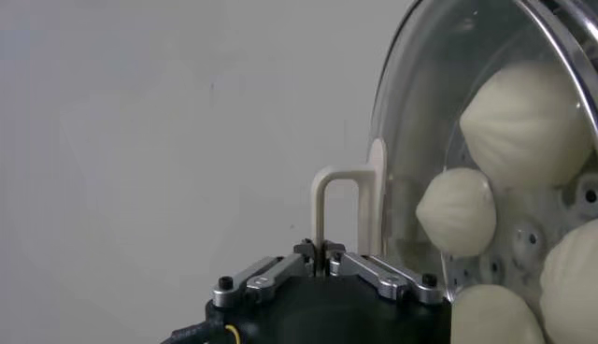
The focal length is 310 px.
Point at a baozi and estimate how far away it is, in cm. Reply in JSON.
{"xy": [528, 121], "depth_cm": 16.1}
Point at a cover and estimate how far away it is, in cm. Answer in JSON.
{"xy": [486, 141], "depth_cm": 18.1}
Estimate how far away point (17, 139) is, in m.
0.514
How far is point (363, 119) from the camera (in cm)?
49.0
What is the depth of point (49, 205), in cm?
52.1
